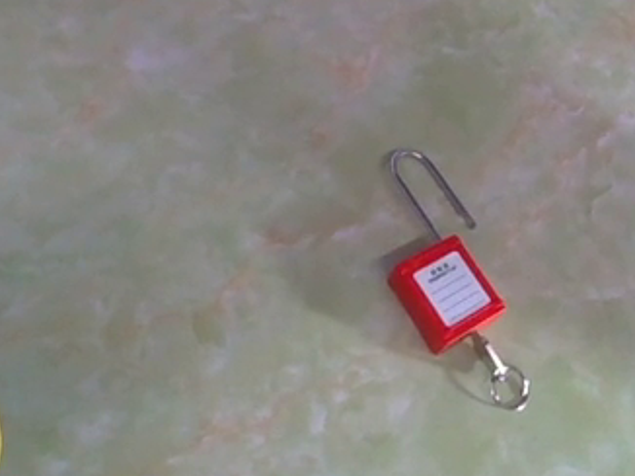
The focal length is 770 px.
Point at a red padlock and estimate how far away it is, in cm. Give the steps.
Pixel: (450, 301)
Edges: (402, 300), (480, 271)
Apparent size = sqrt((480 - 402)^2 + (300 - 271)^2) = 83 px
Physical size: about 4.1 cm
Depth = focal length * physical size / apparent size = 770 * 4.1 / 83 = 38.0 cm
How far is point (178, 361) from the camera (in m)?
0.34
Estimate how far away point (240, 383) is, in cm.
34.6
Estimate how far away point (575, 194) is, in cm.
44.0
